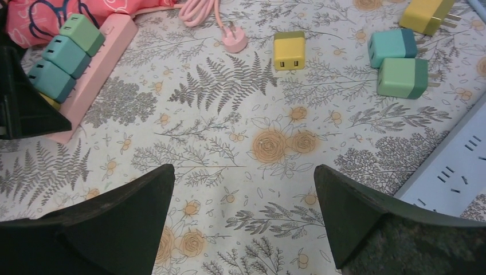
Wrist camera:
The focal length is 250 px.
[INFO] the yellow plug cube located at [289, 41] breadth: 4.0cm
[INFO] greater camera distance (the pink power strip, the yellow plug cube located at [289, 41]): the pink power strip
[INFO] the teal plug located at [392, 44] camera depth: 29.4cm
